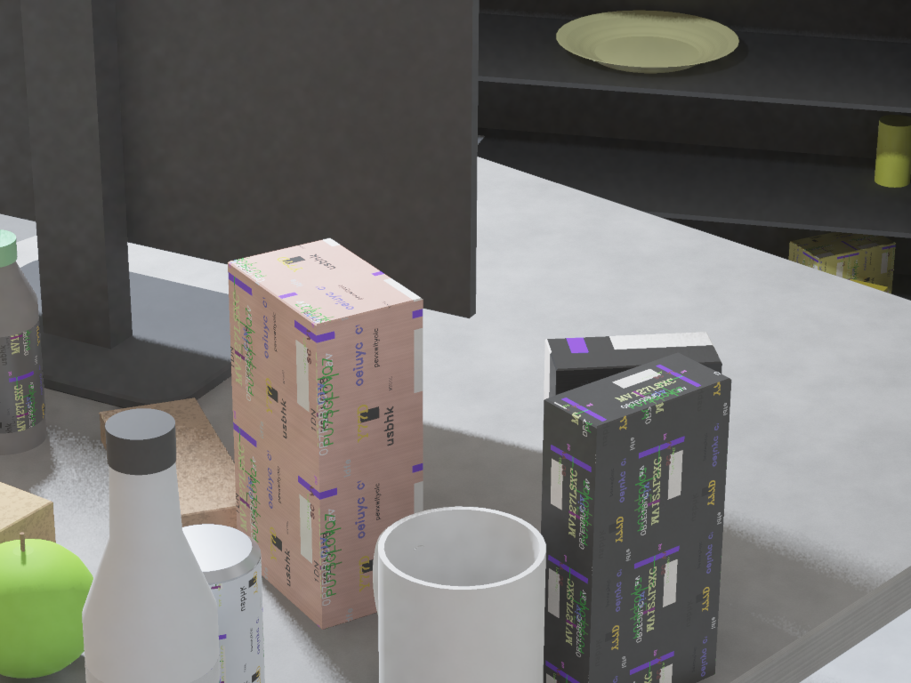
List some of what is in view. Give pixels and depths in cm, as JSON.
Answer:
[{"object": "bottle", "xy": [148, 568], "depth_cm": 110.2}, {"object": "mug", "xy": [460, 616], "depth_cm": 121.2}]

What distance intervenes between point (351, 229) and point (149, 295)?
234 mm

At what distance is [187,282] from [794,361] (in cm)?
43.5

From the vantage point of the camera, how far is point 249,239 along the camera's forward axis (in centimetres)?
162.8

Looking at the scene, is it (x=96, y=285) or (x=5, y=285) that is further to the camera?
(x=96, y=285)

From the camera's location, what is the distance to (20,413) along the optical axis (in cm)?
155.9

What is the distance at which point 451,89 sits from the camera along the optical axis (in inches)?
59.56

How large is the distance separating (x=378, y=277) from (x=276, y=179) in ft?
0.853

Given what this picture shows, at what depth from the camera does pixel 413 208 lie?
1.558 meters

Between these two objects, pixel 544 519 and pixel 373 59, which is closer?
pixel 544 519

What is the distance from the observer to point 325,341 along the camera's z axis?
1.311 meters

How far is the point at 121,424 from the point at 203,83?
54.4cm

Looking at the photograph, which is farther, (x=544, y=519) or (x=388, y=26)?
(x=388, y=26)

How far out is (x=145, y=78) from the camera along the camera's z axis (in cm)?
161.9

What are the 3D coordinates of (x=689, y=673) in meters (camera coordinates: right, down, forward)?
(0.122, 0.174, 1.328)

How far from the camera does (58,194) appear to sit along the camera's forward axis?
1.655 metres

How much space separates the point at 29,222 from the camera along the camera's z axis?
3.534 meters

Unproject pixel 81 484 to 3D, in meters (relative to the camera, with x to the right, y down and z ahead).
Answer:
(-0.225, 0.086, 1.532)
